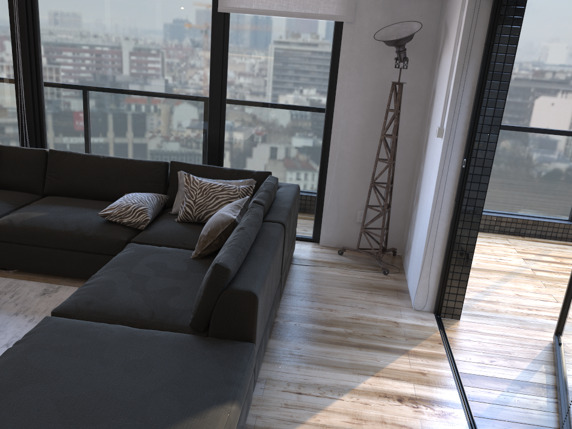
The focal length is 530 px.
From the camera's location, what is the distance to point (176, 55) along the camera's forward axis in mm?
4312

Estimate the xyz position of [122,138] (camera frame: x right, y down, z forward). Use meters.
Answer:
(-1.40, -0.65, 4.57)

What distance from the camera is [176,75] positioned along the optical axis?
4.35 m

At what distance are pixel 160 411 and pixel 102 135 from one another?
3276mm

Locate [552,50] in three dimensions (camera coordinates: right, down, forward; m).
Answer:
(17.78, -10.96, 36.04)

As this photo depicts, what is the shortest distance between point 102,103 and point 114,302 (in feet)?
8.12

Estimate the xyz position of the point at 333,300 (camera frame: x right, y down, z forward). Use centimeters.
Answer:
(32, 58, 359)

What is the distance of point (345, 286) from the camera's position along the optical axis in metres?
3.81

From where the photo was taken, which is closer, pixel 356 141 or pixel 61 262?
pixel 61 262

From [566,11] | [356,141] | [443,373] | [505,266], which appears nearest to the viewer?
[443,373]

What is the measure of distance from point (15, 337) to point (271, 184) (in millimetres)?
1794

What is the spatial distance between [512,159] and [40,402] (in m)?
4.74

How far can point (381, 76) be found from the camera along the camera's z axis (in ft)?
13.4

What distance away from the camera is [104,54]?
438 cm

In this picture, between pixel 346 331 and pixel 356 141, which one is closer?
pixel 346 331

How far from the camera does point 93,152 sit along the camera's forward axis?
4.64 m

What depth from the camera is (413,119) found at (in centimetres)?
416

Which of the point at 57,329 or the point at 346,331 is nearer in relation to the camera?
the point at 57,329

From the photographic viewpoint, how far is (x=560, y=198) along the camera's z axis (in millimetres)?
5301

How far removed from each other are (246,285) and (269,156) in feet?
7.36

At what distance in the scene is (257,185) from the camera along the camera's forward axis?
3942 mm

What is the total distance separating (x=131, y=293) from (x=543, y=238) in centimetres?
428

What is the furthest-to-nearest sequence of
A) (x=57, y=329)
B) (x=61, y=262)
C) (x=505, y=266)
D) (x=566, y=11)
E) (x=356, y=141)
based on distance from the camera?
(x=566, y=11) > (x=505, y=266) > (x=356, y=141) > (x=61, y=262) > (x=57, y=329)
